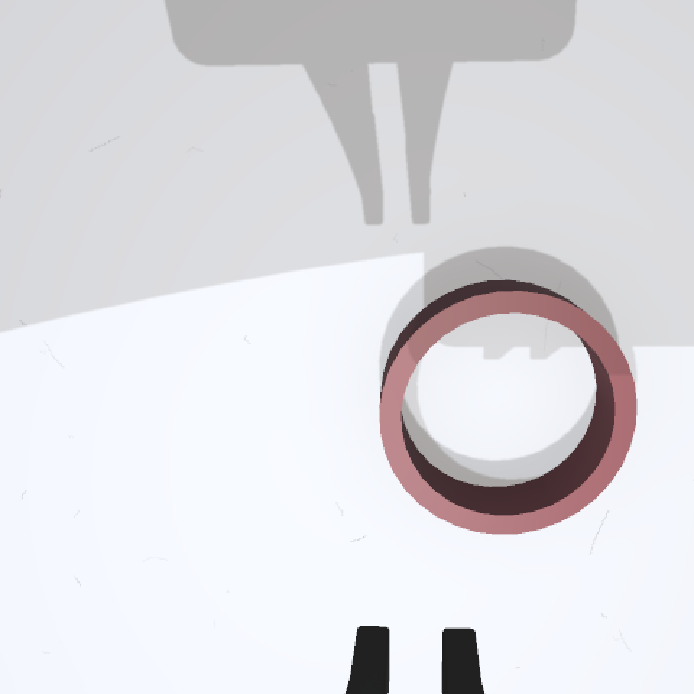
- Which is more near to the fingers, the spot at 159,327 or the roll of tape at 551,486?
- The roll of tape
